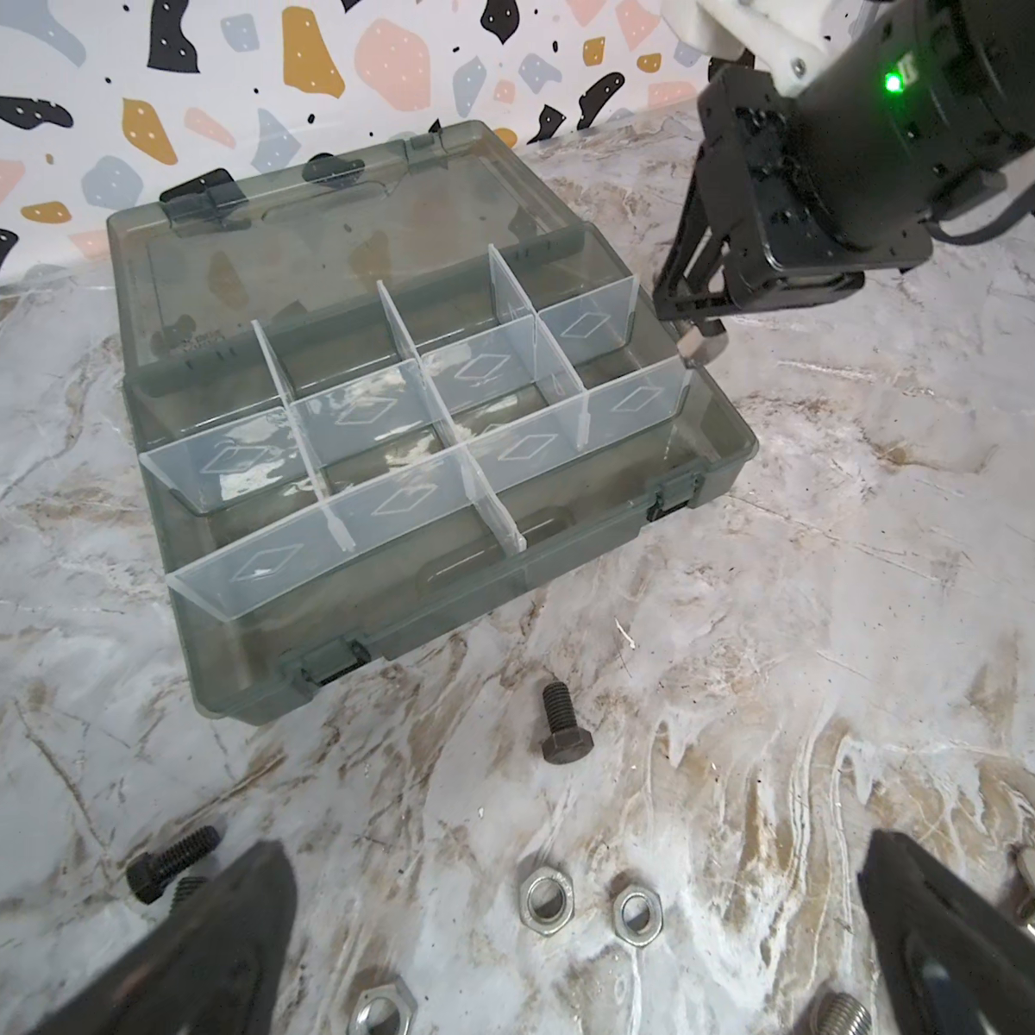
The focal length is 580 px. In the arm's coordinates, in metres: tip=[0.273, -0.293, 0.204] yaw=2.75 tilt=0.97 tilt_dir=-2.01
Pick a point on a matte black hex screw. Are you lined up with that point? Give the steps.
Matte black hex screw: pixel (559, 721)
Going straight down, the gripper lands at: (556, 876)
Gap right in the image: about 0.000 m
Gap up in the image: about 0.062 m
Image right, in the arm's axes = (cos(yaw), sin(yaw)) = (cos(2.75), sin(2.75)) = (-0.924, 0.382)
Image up, in the arm's axes = (-sin(yaw), cos(yaw)) = (-0.382, -0.924)
Move = gap right * image right + gap up * image up = 0.000 * (-0.924, 0.382) + 0.062 * (-0.382, -0.924) = (-0.024, -0.057) m
Target = tip + move = (0.273, -0.293) + (-0.024, -0.057) = (0.249, -0.350) m
Distance to move = sqrt((-0.024)^2 + (-0.057)^2) = 0.062 m
Lined up (within 0.02 m)? 0.062 >= 0.02, so no
